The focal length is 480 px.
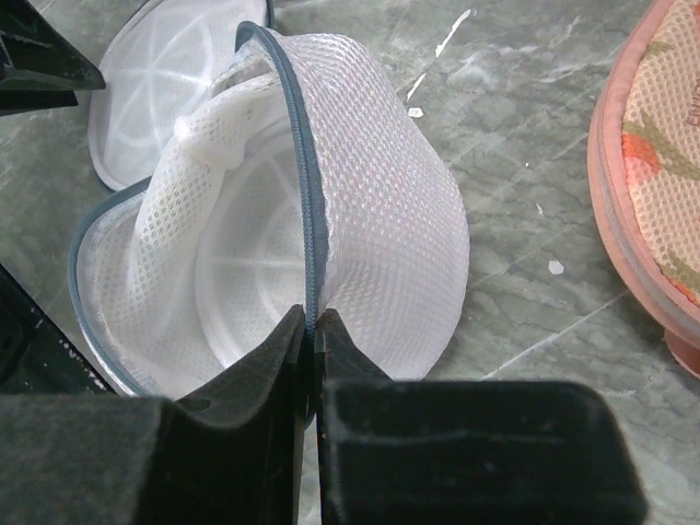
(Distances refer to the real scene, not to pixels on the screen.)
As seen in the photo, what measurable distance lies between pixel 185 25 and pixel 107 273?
16.8cm

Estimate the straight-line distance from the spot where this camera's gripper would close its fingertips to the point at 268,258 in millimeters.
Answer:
99

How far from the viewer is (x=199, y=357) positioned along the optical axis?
0.223 metres

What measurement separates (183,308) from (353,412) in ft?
0.663

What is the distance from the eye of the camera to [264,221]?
9.38 inches

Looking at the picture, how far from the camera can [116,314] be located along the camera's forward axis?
7.87 inches

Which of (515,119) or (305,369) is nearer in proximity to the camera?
(305,369)

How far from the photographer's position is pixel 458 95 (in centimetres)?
26.0

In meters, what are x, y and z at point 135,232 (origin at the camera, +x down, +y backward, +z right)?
(-0.013, -0.203, -0.094)

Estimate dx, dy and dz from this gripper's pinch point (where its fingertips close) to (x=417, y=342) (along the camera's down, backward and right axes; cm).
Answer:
(1.5, -4.9, 3.9)

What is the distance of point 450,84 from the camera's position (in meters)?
0.262

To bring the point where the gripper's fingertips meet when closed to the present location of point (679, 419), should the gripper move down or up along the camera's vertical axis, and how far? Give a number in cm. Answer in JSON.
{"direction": "down", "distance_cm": 5.2}

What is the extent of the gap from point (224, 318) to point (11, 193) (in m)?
0.256

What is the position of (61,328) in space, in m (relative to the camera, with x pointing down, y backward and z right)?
(0.048, -0.331, -0.207)

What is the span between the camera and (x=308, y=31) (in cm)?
29.3

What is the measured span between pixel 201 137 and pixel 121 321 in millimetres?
87

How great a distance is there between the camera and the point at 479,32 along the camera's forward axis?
0.260m

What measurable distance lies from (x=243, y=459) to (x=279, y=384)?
38 mm

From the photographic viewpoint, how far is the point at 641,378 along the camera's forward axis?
22.1 centimetres

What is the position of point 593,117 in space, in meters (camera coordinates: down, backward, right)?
(-0.065, -0.217, 0.110)

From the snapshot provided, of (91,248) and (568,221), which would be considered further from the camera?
(568,221)

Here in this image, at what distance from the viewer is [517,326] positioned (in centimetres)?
23.9

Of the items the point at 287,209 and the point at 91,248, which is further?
the point at 287,209

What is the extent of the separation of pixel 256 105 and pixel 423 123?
10.4cm

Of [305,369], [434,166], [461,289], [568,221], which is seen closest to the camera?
[305,369]

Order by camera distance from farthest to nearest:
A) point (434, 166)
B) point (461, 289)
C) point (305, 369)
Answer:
point (461, 289)
point (434, 166)
point (305, 369)

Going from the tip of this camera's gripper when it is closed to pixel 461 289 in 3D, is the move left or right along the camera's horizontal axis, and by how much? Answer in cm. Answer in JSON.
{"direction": "right", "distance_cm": 6.0}
